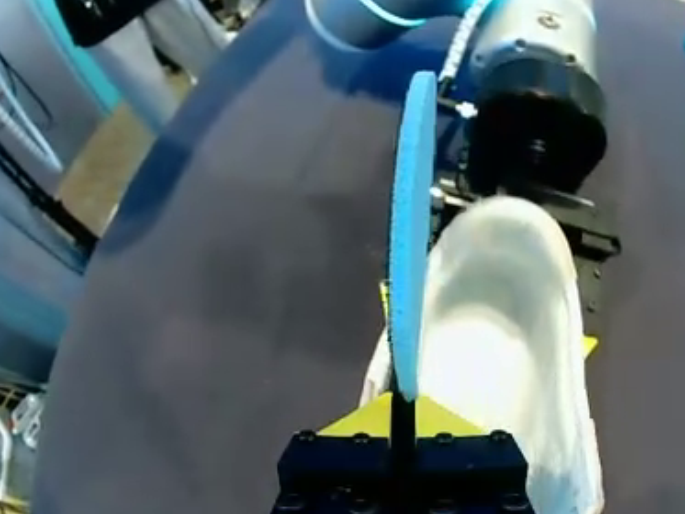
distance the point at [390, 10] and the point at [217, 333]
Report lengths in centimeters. ~27.7 cm.
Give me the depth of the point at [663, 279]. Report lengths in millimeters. ~208 mm.
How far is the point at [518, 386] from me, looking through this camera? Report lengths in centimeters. ~12.9 cm.
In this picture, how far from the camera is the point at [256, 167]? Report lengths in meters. ~0.334 m.
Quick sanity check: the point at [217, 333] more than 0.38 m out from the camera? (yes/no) No.
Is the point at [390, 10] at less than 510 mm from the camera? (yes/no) Yes.
